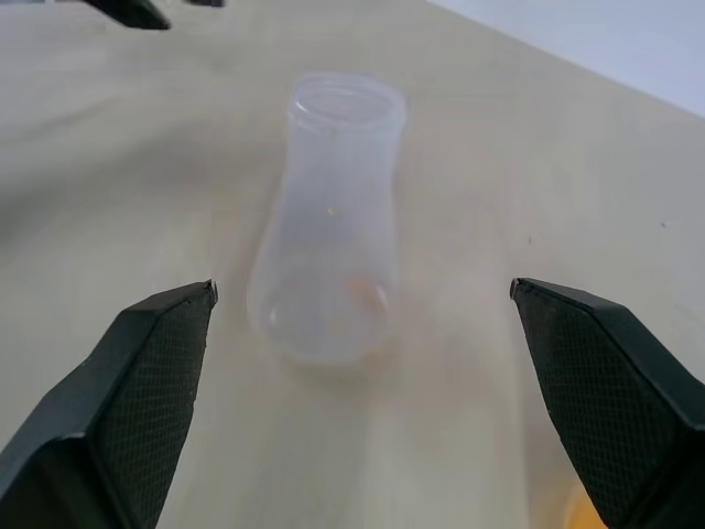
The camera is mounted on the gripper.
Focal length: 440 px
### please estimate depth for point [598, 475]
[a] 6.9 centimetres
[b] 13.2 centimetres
a

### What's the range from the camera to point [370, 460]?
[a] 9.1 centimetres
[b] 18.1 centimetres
b

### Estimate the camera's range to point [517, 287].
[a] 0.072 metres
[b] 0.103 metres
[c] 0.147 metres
b

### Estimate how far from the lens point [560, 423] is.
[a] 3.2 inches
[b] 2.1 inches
a

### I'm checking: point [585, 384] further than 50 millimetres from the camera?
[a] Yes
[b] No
a

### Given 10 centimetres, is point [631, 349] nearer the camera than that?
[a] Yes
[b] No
a

